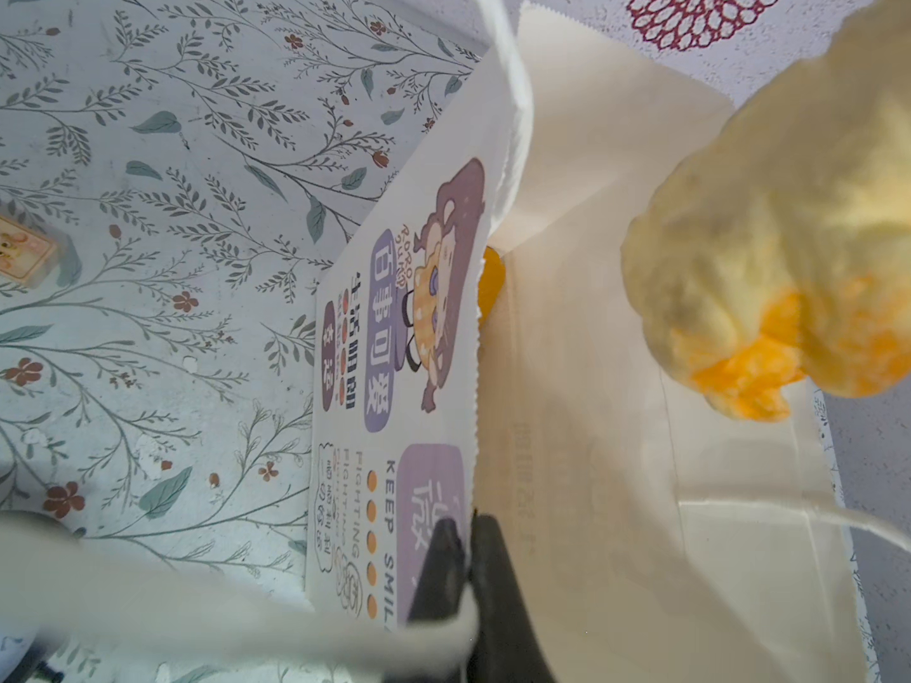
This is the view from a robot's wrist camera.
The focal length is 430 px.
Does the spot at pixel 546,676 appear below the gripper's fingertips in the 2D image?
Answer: Yes.
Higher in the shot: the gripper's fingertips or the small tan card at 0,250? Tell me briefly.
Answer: In the shot, the small tan card at 0,250 appears higher than the gripper's fingertips.
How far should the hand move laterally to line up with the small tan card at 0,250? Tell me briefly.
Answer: Maybe 281 millimeters to the left.
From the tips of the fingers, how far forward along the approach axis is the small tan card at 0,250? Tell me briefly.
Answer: 184 millimeters from the fingertips.
